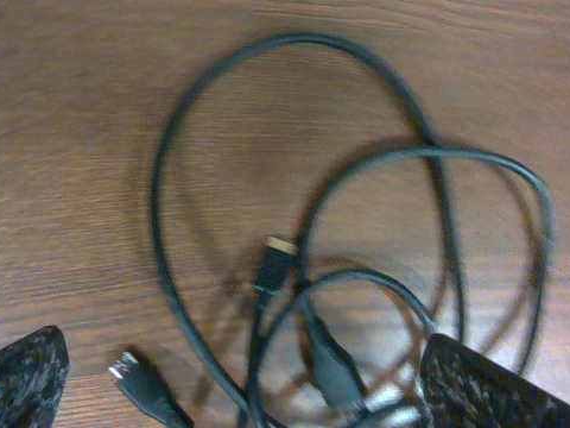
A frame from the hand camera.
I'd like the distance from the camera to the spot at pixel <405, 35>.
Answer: About 22.0 cm
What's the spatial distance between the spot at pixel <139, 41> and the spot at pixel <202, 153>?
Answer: About 6.0 cm
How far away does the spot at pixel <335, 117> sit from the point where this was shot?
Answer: About 20.6 cm
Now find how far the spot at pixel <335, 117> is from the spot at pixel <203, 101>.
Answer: About 6.9 cm
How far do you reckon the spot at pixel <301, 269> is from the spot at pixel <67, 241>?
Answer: About 11.1 cm
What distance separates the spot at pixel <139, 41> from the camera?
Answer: About 17.5 cm
